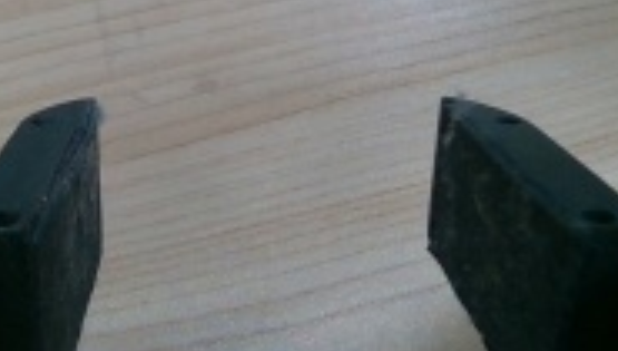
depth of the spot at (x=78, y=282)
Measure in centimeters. 8.7 centimeters
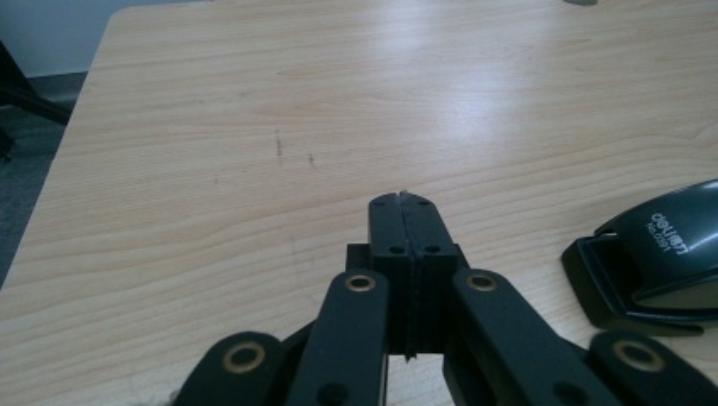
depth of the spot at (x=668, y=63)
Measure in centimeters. 35.6 centimeters
